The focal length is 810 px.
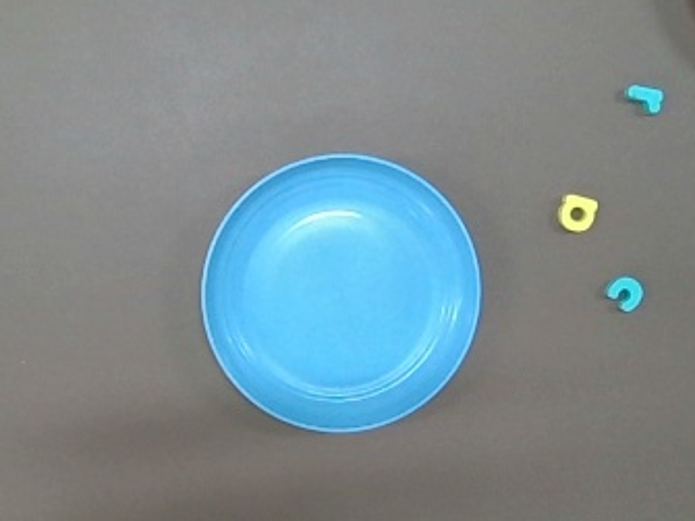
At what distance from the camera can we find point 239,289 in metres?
0.574

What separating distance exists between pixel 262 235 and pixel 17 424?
0.765 ft

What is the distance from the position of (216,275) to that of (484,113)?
0.224 meters

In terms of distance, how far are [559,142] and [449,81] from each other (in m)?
0.091

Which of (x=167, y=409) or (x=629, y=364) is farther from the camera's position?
(x=629, y=364)

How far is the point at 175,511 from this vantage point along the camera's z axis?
0.591m

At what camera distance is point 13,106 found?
56.1 centimetres

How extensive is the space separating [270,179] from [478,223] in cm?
15.6

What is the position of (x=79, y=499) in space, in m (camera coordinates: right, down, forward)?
(-0.204, 0.182, 0.582)

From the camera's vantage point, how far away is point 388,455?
60.8 centimetres

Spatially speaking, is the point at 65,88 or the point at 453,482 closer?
the point at 65,88

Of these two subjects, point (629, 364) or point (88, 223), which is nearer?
point (88, 223)

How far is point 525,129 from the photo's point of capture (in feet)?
1.991

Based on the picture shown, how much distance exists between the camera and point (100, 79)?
567 millimetres

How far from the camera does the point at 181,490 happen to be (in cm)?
59.0

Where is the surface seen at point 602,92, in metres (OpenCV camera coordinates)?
(0.180, -0.118, 0.612)

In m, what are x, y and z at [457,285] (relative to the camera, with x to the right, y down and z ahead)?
(0.077, 0.019, 0.590)

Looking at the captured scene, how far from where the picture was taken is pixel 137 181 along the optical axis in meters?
0.574

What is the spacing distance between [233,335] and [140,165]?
13.9 cm

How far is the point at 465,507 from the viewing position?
618mm

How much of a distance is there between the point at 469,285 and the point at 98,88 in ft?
0.979
